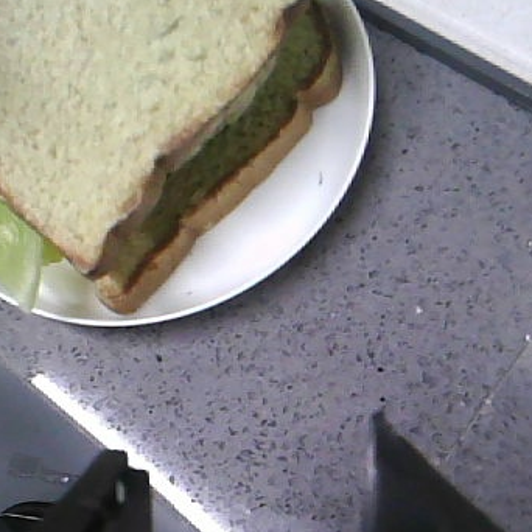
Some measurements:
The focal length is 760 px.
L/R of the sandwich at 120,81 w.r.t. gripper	Left
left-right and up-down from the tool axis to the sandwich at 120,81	4.1 centimetres left and 4.8 centimetres up
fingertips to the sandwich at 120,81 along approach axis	14.9 centimetres
